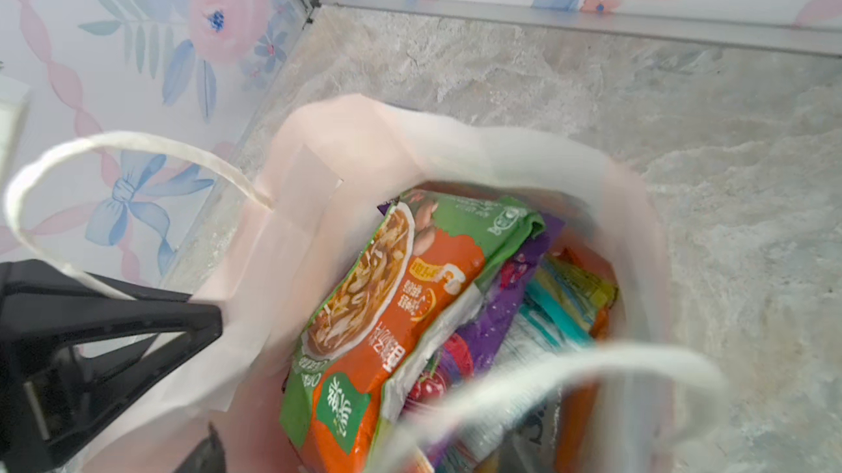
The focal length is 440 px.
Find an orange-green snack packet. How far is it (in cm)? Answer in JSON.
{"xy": [445, 239], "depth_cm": 19.5}
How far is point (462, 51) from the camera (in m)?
0.518
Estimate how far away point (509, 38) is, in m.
0.498
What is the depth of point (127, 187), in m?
0.577
